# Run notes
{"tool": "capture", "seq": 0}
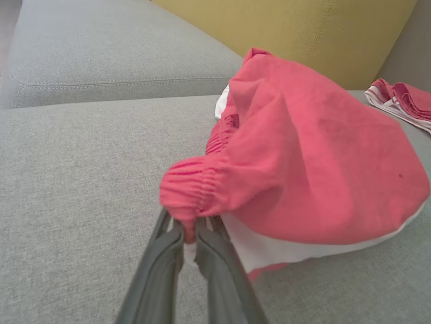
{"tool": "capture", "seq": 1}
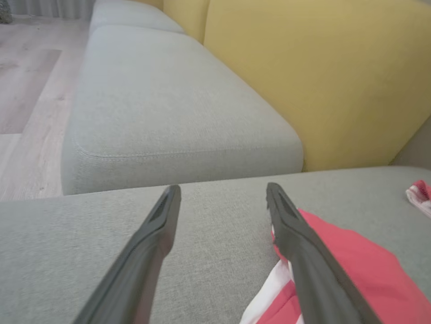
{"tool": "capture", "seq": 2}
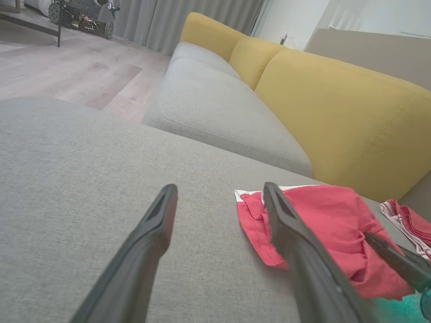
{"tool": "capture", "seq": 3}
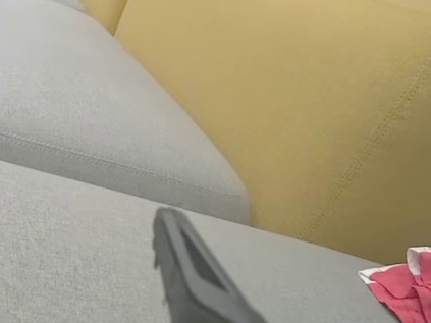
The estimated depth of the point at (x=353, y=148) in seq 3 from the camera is 0.768 m.
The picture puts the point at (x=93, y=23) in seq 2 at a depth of 2.584 m.
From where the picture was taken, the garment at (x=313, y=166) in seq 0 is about 0.148 m away.
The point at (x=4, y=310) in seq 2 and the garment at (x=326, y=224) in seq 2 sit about 0.303 m from each other.
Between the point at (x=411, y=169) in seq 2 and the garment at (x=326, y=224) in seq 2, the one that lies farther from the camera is the point at (x=411, y=169) in seq 2.
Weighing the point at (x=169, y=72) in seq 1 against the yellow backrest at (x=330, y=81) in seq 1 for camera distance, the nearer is the yellow backrest at (x=330, y=81) in seq 1.
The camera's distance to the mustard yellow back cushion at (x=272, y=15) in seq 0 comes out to 0.645 m.
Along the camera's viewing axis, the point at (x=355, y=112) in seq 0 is 0.198 m out.
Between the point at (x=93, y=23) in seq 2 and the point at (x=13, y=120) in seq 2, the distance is 3.002 m.
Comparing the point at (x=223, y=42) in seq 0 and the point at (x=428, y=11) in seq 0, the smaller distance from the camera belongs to the point at (x=428, y=11) in seq 0.
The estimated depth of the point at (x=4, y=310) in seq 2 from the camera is 0.129 m.
